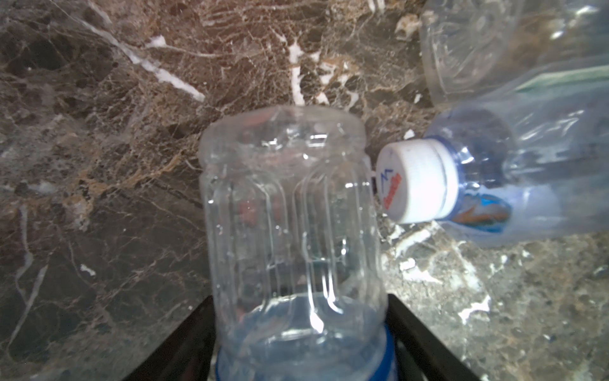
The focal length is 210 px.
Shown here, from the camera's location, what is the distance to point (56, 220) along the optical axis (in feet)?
0.39

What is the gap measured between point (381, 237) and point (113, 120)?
0.16 meters

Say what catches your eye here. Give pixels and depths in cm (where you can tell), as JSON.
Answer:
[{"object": "white cap", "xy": [419, 179], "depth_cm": 7.5}, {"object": "clear plastic bottle", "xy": [289, 204]}]

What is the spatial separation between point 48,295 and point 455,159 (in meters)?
0.21

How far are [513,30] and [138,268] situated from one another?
18.8cm

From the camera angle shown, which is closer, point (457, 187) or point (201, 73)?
point (457, 187)

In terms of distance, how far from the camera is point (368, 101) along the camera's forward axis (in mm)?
121

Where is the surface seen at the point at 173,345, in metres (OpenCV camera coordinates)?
(-0.039, 0.047, 0.066)

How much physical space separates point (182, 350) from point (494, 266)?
5.93 inches

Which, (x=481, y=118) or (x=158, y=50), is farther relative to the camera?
(x=158, y=50)

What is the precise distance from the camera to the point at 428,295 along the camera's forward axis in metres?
0.12

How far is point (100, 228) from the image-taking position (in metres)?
0.12

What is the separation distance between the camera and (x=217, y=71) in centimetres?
12.2

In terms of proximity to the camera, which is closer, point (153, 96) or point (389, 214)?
point (389, 214)

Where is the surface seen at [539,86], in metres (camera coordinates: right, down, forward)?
(0.086, -0.032, 0.076)

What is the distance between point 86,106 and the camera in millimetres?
121

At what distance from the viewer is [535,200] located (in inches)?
2.73

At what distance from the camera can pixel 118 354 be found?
0.375 feet
